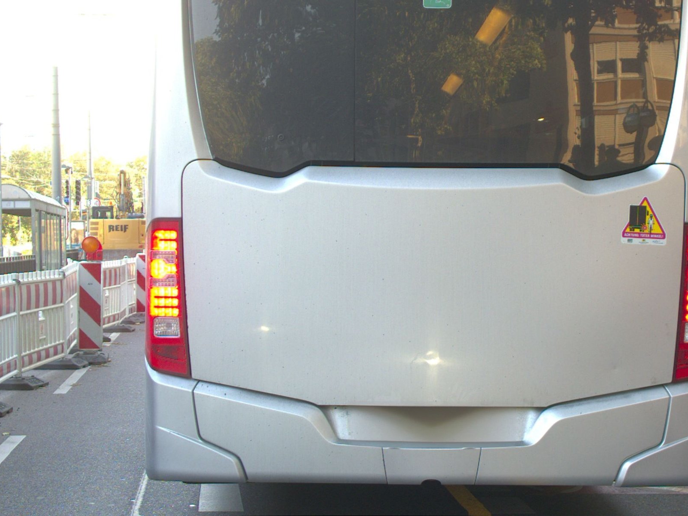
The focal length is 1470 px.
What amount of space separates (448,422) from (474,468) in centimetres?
23

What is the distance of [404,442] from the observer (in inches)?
247

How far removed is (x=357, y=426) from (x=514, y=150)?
1.35 metres

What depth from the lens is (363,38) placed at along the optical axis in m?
6.25

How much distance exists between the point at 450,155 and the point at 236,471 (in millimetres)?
1617

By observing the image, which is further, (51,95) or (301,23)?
(51,95)

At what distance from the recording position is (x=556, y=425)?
6.28 m

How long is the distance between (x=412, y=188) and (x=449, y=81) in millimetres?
482

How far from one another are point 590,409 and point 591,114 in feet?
4.09

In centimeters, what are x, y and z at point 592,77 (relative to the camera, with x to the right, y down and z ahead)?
(106, -76, 626)

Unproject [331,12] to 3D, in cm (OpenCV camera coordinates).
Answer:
(-5, -103, 625)

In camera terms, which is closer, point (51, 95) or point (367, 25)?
point (367, 25)

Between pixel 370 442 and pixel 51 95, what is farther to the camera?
pixel 51 95

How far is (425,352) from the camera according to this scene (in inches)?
246

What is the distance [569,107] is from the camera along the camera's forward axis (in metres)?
6.23

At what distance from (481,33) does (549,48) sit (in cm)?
29

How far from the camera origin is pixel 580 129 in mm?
6211

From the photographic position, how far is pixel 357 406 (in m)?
6.29

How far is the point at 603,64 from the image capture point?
625cm

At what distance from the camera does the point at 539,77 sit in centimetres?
626

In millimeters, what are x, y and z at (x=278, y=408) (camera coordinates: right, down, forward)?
(-278, 634, 6255)
